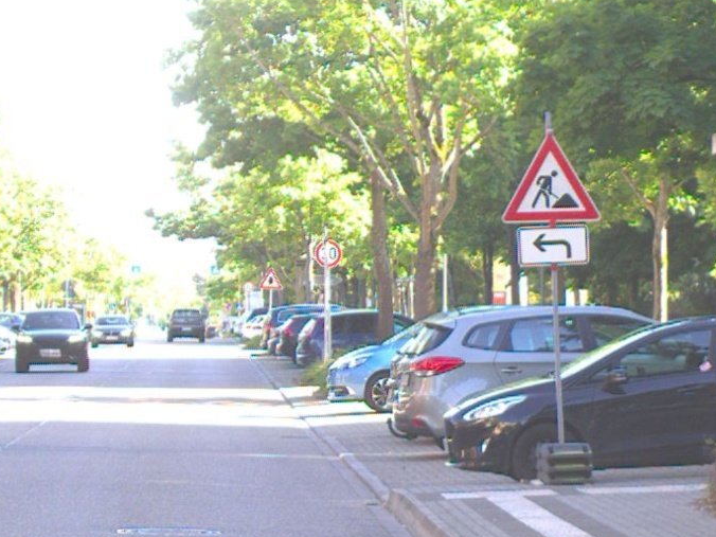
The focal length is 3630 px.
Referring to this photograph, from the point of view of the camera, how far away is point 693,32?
43579 millimetres

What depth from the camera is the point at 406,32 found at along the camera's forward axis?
71.2 meters

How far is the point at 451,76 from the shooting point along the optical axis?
69106 mm

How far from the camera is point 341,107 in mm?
68527

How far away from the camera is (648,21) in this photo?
4323 centimetres

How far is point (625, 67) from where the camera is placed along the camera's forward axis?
4302 cm

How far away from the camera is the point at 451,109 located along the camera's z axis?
219 feet

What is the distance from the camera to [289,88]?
7298 cm

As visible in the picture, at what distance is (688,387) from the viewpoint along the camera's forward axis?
31931 mm
